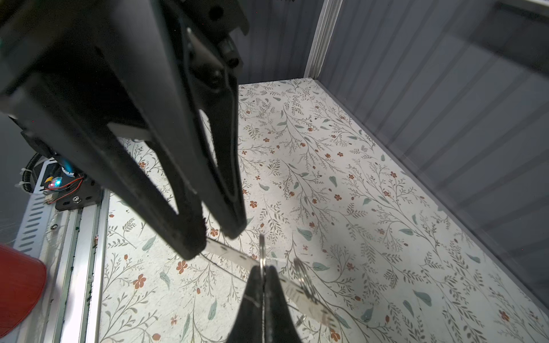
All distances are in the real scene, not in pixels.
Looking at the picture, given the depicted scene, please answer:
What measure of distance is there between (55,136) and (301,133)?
0.557 m

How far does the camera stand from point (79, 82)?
0.070 metres

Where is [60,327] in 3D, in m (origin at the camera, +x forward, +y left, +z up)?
(0.265, 0.281, -0.209)

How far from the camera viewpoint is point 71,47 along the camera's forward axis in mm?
60

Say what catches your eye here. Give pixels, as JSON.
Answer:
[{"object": "thin silvery keyring", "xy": [262, 246]}]

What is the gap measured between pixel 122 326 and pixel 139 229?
13.6 centimetres

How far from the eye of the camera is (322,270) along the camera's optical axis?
0.351 m

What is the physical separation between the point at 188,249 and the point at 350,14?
2.667 feet

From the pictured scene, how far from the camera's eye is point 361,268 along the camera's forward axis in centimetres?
36.1

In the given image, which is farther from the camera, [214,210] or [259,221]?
[259,221]

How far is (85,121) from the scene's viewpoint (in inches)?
2.56

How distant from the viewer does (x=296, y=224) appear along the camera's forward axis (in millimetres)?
401

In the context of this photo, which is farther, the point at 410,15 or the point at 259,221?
the point at 410,15

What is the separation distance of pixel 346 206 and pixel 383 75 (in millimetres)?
407

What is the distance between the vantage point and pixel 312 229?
0.398m

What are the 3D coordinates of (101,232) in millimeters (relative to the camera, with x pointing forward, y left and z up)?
(347, 293, -112)

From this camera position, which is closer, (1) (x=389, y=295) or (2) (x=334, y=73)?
(1) (x=389, y=295)

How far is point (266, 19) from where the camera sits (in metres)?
0.634
